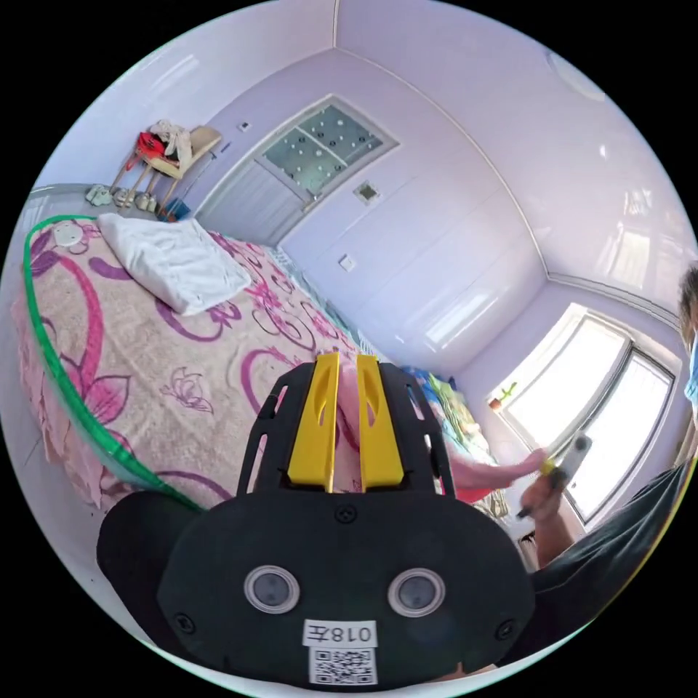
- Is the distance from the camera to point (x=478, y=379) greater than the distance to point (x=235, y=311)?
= Yes.
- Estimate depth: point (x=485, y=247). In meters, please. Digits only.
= 1.60
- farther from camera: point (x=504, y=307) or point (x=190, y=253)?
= point (x=504, y=307)
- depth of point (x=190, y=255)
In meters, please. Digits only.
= 0.35
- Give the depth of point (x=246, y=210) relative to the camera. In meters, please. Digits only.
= 1.33
